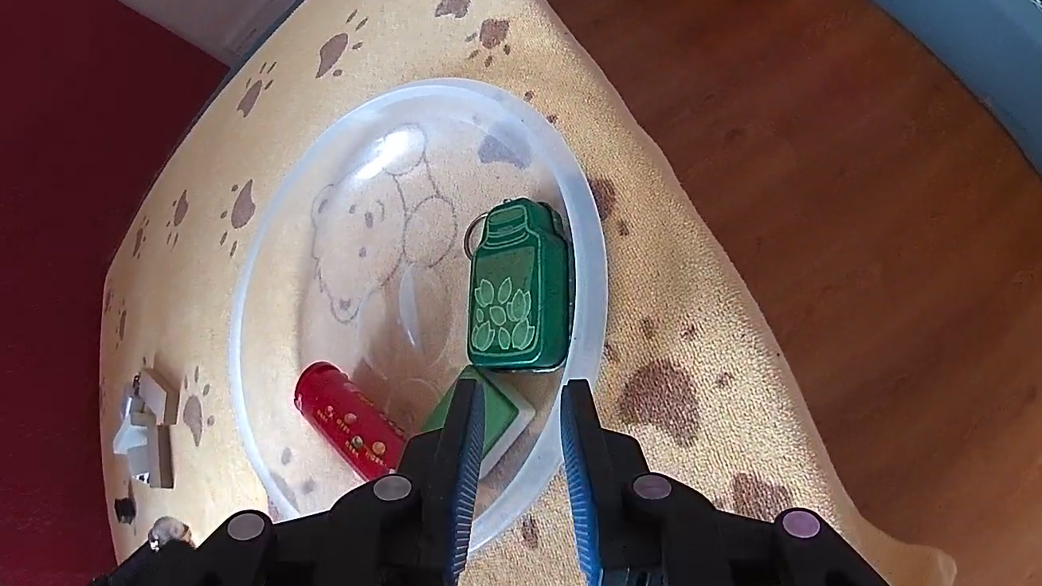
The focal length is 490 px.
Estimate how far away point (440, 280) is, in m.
0.23
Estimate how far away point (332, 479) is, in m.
0.23
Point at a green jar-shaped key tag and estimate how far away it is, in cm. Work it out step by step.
Position in the image: (520, 271)
Edge pixels: (518, 370), (522, 198)
Size in pixels = sqrt((522 - 518)^2 + (370 - 198)^2) = 172 px
Real size ≈ 6.6 cm
Depth = focal length * real size / size in pixels = 490 * 6.6 / 172 = 18.8 cm
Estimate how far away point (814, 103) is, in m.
0.82
